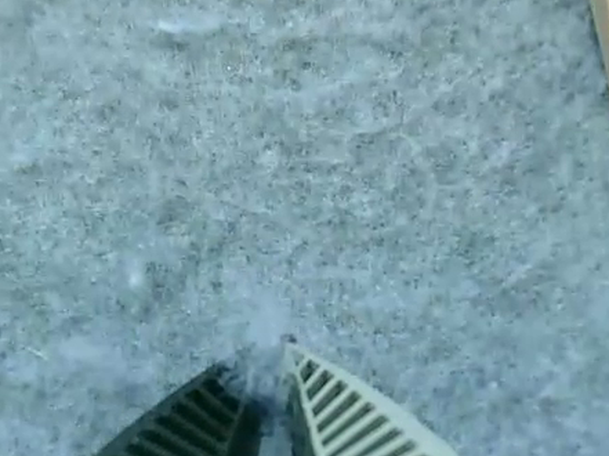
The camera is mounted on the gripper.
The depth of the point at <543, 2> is 5 inches.
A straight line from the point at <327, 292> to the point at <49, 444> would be 3 inches long.
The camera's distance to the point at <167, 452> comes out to 4 inches.
